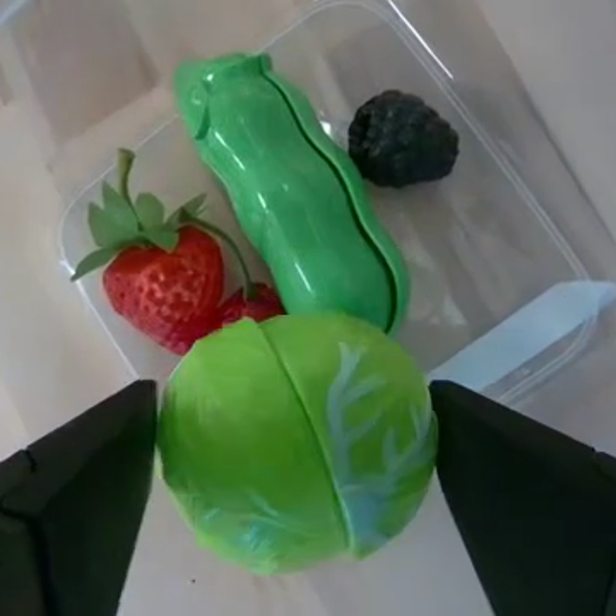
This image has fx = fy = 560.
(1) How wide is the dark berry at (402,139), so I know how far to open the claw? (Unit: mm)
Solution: 28 millimetres wide.
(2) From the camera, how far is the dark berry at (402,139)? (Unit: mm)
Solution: Maybe 133 millimetres.
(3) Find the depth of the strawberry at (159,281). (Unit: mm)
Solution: About 135 millimetres from the camera.
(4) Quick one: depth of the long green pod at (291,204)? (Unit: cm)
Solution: 12.9 centimetres.
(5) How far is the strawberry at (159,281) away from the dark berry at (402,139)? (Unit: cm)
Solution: Just about 6.8 centimetres.
